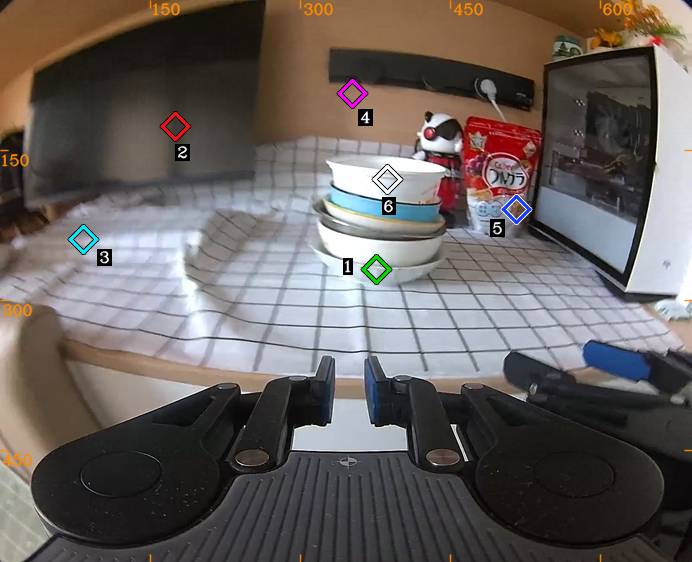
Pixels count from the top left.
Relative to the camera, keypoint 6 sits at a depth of 33.7 cm.
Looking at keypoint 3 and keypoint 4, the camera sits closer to keypoint 3.
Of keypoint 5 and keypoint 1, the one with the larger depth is keypoint 5.
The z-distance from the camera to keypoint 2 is 56.3 cm.
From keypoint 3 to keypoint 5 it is 88.7 cm.
